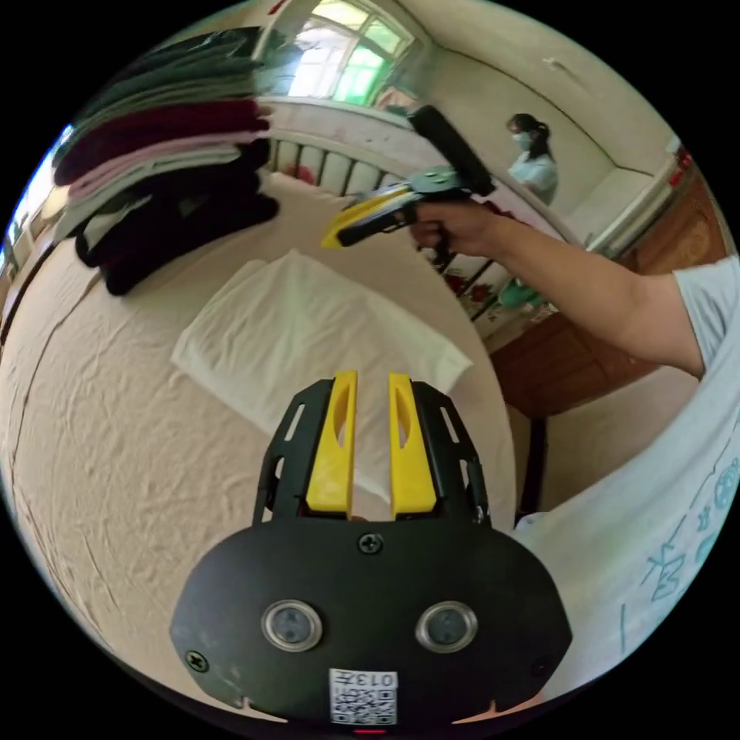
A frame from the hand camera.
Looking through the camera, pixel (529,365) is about 50.0 inches away.
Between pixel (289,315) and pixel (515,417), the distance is 79.4 inches.
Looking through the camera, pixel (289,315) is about 11.0 inches away.
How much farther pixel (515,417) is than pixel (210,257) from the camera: 55.7 inches.
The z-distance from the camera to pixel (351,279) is 13.7 inches.
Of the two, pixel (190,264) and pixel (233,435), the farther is pixel (190,264).
